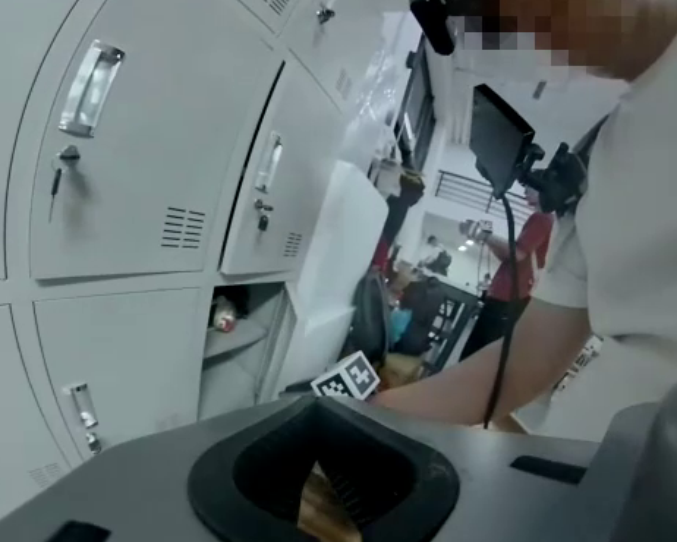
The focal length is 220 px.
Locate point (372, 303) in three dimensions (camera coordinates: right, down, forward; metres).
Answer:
(0.161, 0.151, 1.021)

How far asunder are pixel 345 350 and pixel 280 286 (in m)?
0.667

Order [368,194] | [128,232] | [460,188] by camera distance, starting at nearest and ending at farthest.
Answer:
[128,232], [368,194], [460,188]

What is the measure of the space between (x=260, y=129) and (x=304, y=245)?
1.065 ft

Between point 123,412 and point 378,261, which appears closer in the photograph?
point 123,412

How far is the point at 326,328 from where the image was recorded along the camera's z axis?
81.4cm

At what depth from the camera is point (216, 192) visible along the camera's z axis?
1.065 ft

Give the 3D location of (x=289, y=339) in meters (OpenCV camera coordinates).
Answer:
(-0.153, 0.216, 0.667)

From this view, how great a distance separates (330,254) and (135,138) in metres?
0.552

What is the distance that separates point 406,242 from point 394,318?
15.293 feet

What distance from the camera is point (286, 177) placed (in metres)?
0.448

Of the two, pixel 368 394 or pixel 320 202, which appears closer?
pixel 368 394

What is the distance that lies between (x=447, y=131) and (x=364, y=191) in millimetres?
6191

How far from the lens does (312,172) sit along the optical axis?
527 millimetres

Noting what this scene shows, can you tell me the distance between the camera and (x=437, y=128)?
5.055m

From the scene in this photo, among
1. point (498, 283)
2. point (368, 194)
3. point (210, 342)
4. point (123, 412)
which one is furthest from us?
point (498, 283)

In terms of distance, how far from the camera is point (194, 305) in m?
0.358

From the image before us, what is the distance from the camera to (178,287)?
31.7 centimetres

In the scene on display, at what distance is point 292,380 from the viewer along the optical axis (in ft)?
2.347

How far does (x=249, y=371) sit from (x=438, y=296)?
1.033m

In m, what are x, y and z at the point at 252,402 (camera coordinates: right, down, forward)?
(-0.282, 0.442, 0.636)

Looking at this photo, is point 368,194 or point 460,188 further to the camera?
point 460,188

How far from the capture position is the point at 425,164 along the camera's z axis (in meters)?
5.264
